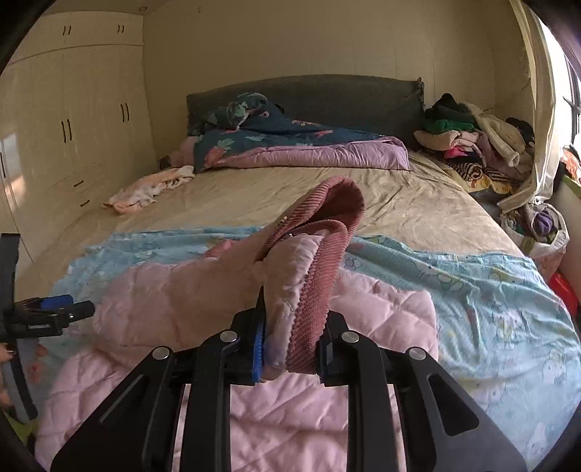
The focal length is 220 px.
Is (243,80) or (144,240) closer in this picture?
(144,240)

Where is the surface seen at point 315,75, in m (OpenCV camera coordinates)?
(0.222, -1.398, 1.537)

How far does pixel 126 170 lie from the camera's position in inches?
75.09

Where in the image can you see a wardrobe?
(72, 108)

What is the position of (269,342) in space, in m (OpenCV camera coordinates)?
(-0.008, 0.041, 0.081)

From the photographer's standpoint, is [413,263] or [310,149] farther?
[310,149]

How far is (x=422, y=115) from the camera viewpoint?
4.522 feet

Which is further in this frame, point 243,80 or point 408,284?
point 243,80

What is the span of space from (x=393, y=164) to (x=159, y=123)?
8.334 ft

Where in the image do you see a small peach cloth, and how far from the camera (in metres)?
(149,189), 0.929 metres

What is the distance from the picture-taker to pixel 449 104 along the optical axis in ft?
3.757

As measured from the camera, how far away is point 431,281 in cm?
35.2

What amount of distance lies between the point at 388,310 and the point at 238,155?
1071mm

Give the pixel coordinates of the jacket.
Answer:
(181, 297)

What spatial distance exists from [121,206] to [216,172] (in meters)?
0.559

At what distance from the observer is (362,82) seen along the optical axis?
1.433 meters

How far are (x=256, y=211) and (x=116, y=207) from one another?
0.698m

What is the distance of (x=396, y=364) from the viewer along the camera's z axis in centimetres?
6.4

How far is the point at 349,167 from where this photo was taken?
40.21 inches

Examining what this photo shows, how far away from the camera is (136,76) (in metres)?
1.626
